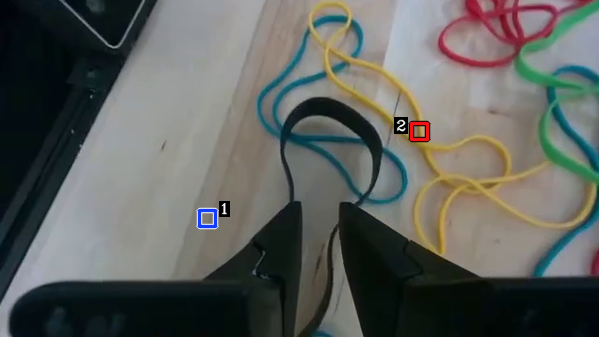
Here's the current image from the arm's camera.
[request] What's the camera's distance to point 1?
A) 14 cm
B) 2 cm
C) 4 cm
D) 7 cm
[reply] A
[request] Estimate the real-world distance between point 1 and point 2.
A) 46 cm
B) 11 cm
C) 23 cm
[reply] B
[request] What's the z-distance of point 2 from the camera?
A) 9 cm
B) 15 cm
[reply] B
